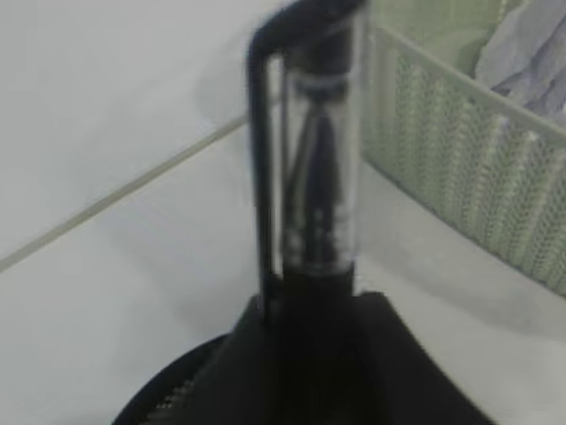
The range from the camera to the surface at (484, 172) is 10in.
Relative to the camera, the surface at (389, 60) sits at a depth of 10in.
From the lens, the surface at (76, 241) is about 12in away.
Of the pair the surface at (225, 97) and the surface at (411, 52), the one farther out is the surface at (225, 97).
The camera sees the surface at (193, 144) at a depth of 13in.
